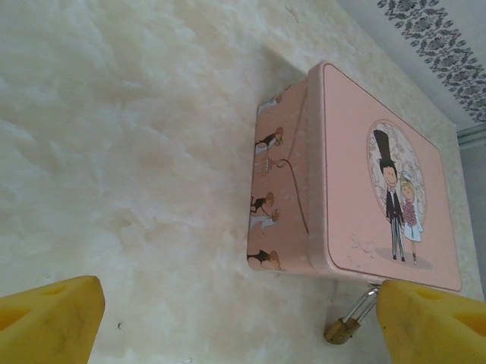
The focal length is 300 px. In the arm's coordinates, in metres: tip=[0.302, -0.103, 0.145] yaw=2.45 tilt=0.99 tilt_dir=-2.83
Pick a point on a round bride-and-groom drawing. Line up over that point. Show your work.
Round bride-and-groom drawing: at (397, 180)
Spot straight below the gripper: (110, 287)
Offset right in the picture ≈ 0.227 m
Offset up in the picture ≈ 0.099 m
Picture right, in the arm's axes = (cos(yaw), sin(yaw)) = (cos(2.45), sin(2.45)) = (-0.770, 0.638)
Picture up, in the arm's axes = (-sin(yaw), cos(yaw)) = (-0.638, -0.770)
Move = offset right × picture right + offset up × picture up = 0.227 × (-0.770, 0.638) + 0.099 × (-0.638, -0.770) = (-0.238, 0.069) m
Goal = tip + move = (0.302, -0.103) + (-0.238, 0.069) = (0.064, -0.034) m
Distance to move = √((-0.238)² + 0.069²) = 0.248 m
Lined up to begin with (within 0.02 m)? 0.248 ≥ 0.02, so no
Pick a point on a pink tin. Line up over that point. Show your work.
Pink tin: at (350, 204)
Spot straight below the gripper: (110, 287)
Offset right in the picture ≈ 0.141 m
Offset up in the picture ≈ 0.061 m
Picture right, in the arm's axes = (cos(yaw), sin(yaw)) = (cos(2.45), sin(2.45)) = (-0.770, 0.638)
Picture up, in the arm's axes = (-sin(yaw), cos(yaw)) = (-0.638, -0.770)
Move = offset right × picture right + offset up × picture up = 0.141 × (-0.770, 0.638) + 0.061 × (-0.638, -0.770) = (-0.147, 0.043) m
Goal = tip + move = (0.302, -0.103) + (-0.147, 0.043) = (0.155, -0.060) m
Distance to move = √((-0.147)² + 0.043²) = 0.153 m
Lined up to begin with (within 0.02 m)? 0.153 ≥ 0.02, so no
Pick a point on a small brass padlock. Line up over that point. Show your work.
Small brass padlock: at (342, 330)
Spot straight below the gripper: (110, 287)
Offset right in the picture ≈ 0.216 m
Offset up in the picture ≈ -0.039 m
Picture right, in the arm's axes = (cos(yaw), sin(yaw)) = (cos(2.45), sin(2.45)) = (-0.770, 0.638)
Picture up, in the arm's axes = (-sin(yaw), cos(yaw)) = (-0.638, -0.770)
Move = offset right × picture right + offset up × picture up = 0.216 × (-0.770, 0.638) + (-0.039) × (-0.638, -0.770) = (-0.141, 0.168) m
Goal = tip + move = (0.302, -0.103) + (-0.141, 0.168) = (0.161, 0.065) m
Distance to move = √((-0.141)² + 0.168²) = 0.219 m
Lined up to begin with (within 0.02 m)? 0.219 ≥ 0.02, so no
